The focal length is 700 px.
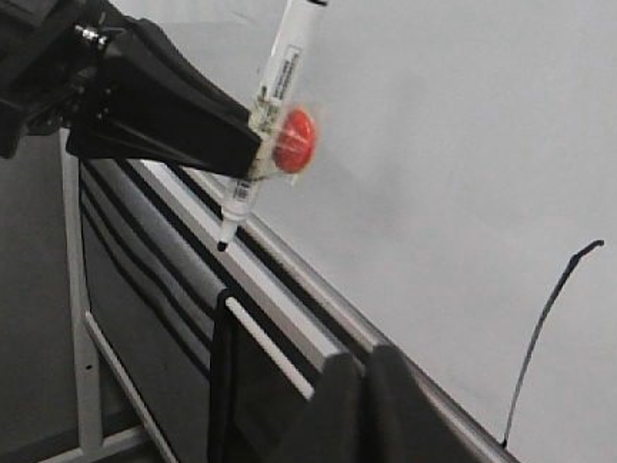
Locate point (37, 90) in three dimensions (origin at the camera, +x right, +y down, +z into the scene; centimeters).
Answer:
(-9.5, -5.0, 25.7)

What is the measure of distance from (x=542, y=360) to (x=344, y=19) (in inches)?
8.78

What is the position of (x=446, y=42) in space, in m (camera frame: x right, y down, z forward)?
(0.069, -0.095, 0.344)

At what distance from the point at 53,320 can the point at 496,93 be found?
960 mm

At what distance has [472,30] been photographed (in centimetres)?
32.7

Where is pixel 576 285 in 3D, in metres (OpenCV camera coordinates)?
(0.120, 0.024, 0.307)

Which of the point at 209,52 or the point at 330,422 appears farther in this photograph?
the point at 209,52

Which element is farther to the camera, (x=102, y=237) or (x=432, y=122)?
(x=102, y=237)

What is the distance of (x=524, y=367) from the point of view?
0.345 m

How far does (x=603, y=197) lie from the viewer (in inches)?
11.22

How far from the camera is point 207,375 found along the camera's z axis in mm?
703

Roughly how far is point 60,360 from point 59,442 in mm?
178

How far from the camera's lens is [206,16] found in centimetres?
56.4

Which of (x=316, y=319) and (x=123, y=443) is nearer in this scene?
(x=316, y=319)

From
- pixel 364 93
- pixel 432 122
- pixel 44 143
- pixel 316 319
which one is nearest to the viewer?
pixel 432 122

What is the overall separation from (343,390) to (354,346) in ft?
1.270

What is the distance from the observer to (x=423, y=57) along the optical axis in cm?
36.0

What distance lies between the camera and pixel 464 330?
0.378 m

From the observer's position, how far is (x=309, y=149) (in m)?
0.302

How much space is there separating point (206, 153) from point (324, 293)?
0.697ft

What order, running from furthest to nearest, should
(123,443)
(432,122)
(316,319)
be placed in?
(123,443) > (316,319) > (432,122)

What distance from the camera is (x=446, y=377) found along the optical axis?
400mm

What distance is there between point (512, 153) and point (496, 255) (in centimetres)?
5.3
